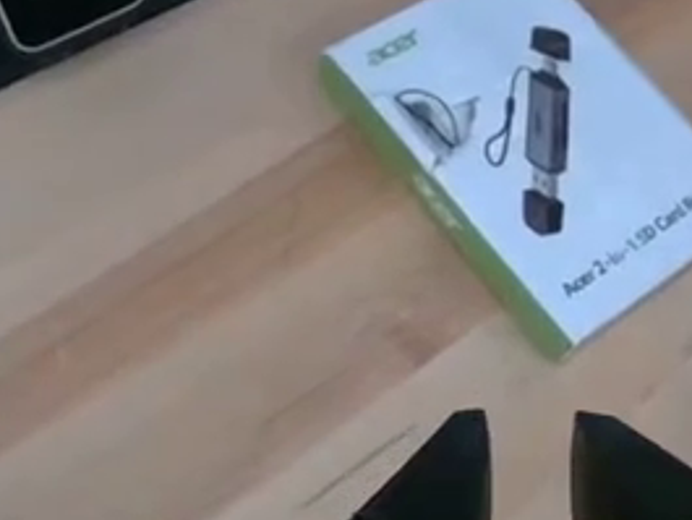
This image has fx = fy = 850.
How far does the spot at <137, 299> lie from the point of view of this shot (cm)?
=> 24
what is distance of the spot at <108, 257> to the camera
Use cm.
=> 24
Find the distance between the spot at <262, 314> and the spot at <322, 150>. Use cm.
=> 6
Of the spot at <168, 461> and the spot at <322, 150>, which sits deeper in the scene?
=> spot at <322, 150>
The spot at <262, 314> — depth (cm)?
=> 24
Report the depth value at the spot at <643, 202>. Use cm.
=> 24
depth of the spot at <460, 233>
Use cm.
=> 24
